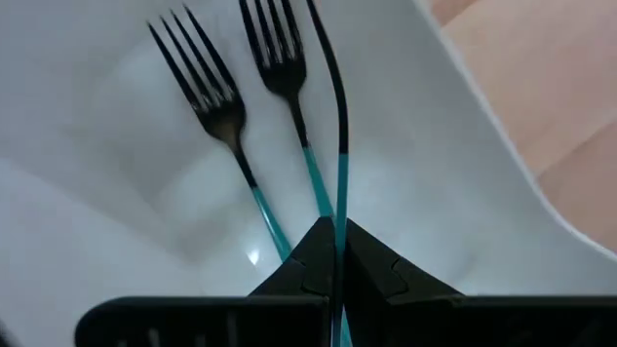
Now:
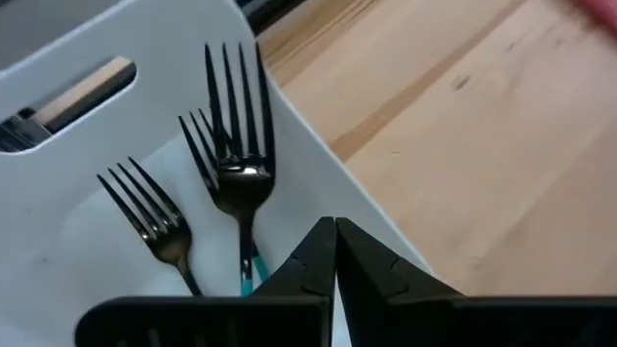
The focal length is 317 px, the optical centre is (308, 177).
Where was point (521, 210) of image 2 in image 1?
[601, 126]
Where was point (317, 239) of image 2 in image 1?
on the gripper
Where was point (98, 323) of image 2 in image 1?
on the gripper
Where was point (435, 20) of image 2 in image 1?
out of view
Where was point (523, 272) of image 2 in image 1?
[583, 192]
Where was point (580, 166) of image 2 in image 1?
out of view
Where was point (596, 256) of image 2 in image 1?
out of view
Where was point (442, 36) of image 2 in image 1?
out of view
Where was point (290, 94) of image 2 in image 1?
out of view
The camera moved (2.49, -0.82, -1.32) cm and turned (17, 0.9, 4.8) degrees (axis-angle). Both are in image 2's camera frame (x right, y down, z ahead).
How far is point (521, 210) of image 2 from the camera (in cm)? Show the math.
In image 1: (601, 126)
Lens distortion: small
With the camera's turn undone = (601, 126) rotated by (-17, -0.9, -4.8) degrees = (587, 197)
Disparity in x = 587 - 521 = 66 px
Pixels from centre = 587 - 308 = 279 px
Depth = (focal length * move right - pixels from centre * move ahead) / disparity = (317 * 2.49 - 279 * (-1.32)) / 66 = (789.33 - (-368.28)) / 66 = 1157.61 / 66 = 17.5 cm
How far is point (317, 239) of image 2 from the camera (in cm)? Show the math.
In image 1: it moves with the camera, so can't triangulate
Depth: about 8.5 cm
